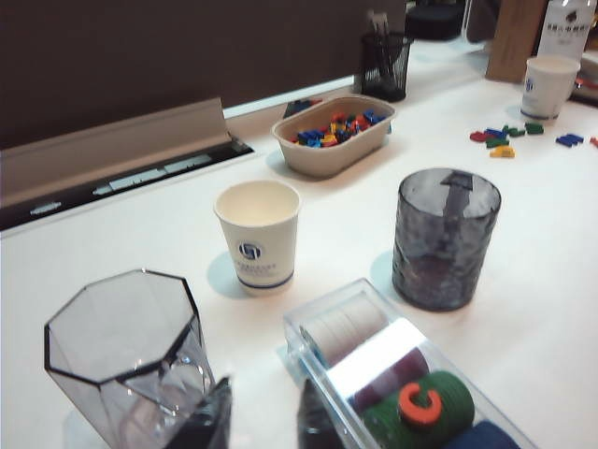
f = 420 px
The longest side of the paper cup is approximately 95mm.
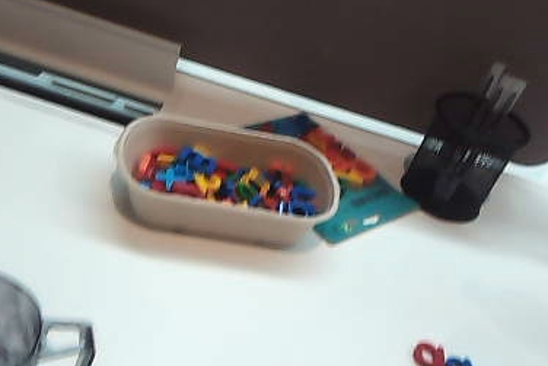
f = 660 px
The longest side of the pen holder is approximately 113mm.
